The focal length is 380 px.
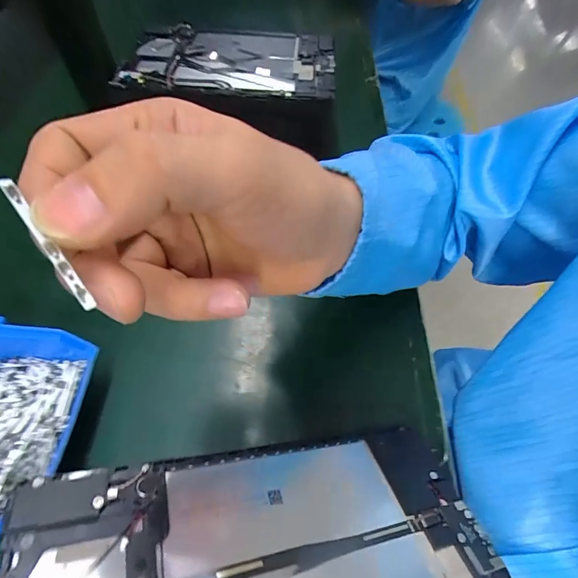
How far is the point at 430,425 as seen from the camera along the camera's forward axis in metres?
0.321

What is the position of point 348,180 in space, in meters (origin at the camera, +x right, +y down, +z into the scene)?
(0.028, -0.051, 0.176)

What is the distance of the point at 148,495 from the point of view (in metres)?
0.189

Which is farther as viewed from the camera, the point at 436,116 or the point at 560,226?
the point at 436,116

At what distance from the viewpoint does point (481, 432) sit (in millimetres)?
314

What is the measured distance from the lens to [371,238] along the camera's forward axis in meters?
0.186

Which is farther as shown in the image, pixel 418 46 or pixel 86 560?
pixel 418 46

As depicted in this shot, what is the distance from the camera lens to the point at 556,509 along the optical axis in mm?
276

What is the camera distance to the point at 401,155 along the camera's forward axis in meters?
0.267

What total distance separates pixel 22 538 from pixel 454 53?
0.952 meters

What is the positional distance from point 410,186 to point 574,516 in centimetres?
25.9

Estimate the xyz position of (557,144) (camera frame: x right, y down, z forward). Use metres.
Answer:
(0.182, -0.098, 0.256)

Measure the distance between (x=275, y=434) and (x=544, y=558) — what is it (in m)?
0.215

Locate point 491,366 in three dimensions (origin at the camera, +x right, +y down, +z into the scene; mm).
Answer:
(161, 61, 298)

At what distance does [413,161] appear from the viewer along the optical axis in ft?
0.857

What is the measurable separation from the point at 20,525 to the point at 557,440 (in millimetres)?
328

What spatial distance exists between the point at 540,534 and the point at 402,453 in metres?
0.108

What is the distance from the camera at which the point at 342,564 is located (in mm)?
189

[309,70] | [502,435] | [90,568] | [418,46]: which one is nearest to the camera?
[90,568]

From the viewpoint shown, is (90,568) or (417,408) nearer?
(90,568)

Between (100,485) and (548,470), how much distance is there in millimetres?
304

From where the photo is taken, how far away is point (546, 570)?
26.6 cm

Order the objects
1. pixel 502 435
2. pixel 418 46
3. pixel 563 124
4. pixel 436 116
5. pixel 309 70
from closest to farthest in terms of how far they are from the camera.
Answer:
pixel 563 124
pixel 502 435
pixel 309 70
pixel 418 46
pixel 436 116
